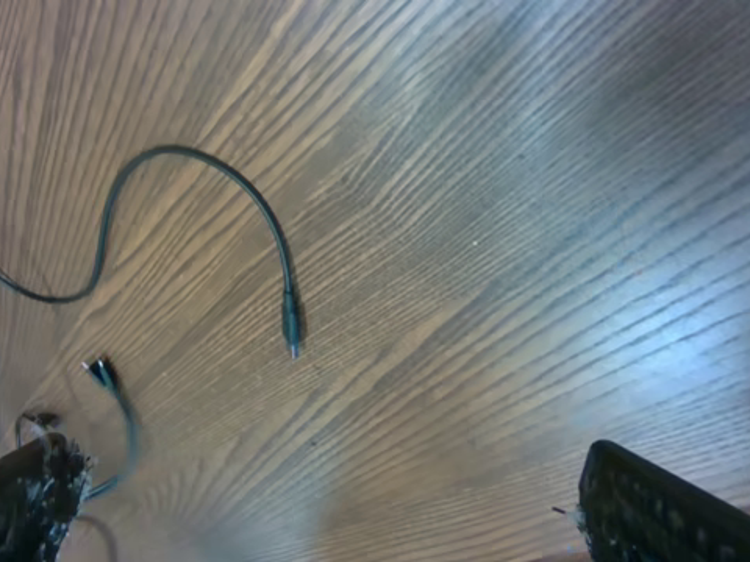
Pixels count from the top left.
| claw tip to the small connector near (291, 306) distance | 22.8 cm |
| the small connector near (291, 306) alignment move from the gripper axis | 3.1 cm to the left, 7.8 cm down |
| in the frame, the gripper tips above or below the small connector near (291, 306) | below |
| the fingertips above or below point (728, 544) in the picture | above |
